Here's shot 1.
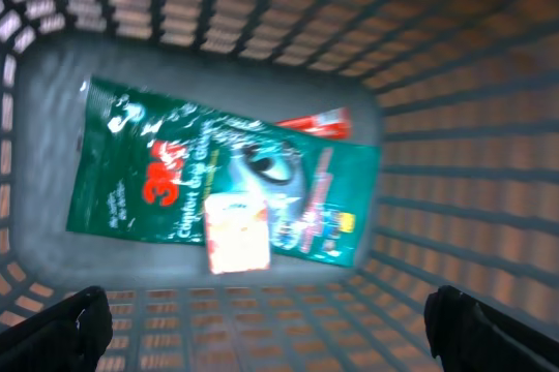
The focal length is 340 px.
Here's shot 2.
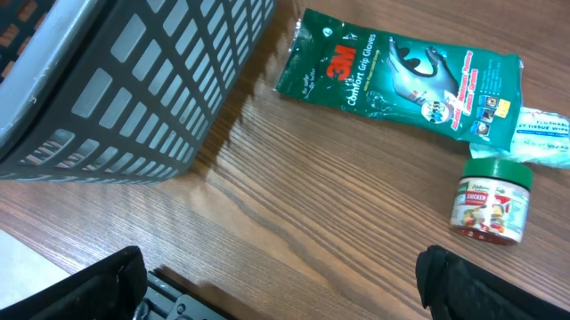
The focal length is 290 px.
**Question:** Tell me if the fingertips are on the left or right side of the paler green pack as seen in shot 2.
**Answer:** left

